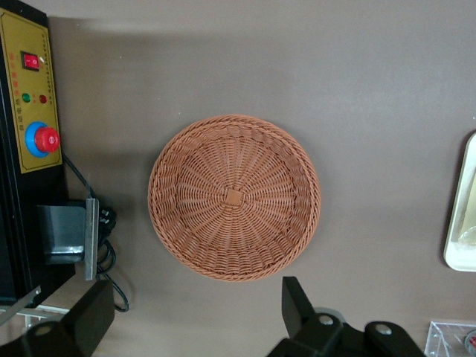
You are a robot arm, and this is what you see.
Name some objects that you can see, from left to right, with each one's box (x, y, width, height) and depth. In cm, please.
1. round wicker basket: [148, 115, 173, 166], 52.9 cm
2. clear plastic box: [425, 321, 51, 36], 57.9 cm

